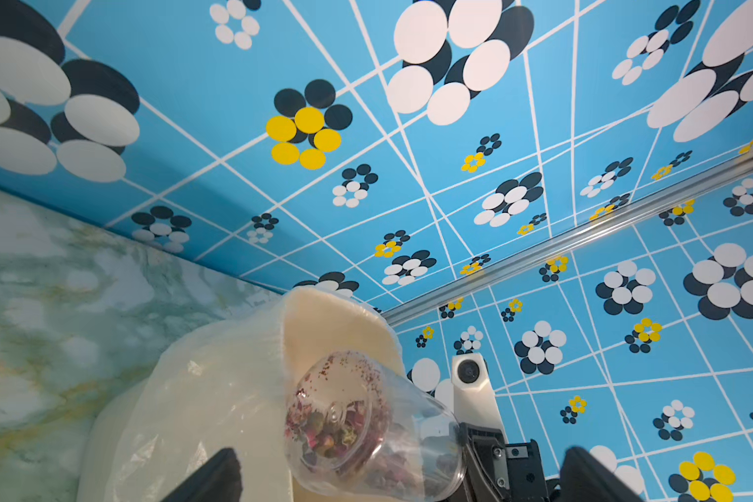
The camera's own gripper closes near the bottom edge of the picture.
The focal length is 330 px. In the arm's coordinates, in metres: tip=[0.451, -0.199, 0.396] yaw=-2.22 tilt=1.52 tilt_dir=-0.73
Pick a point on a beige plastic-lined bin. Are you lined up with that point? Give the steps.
Beige plastic-lined bin: pixel (209, 403)
Where the gripper would land if lowered vertically: left of the image
Error right in the image ≈ 0.013 m
Error up in the image ≈ 0.086 m
Image right, in the arm's axes = (cos(yaw), sin(yaw)) = (cos(-2.22), sin(-2.22)) = (-0.605, -0.797)
Image up, in the arm's axes = (-sin(yaw), cos(yaw)) = (0.797, -0.605)
Move = error right · image right + error up · image up = 0.013 · (-0.605, -0.797) + 0.086 · (0.797, -0.605) = (0.061, -0.062) m
Target = tip + move = (0.451, -0.199) + (0.061, -0.062) = (0.512, -0.261) m
Length of the move = √(0.061² + (-0.062)²) = 0.087 m
Lined up (within 0.02 m)? 0.087 ≥ 0.02, so no
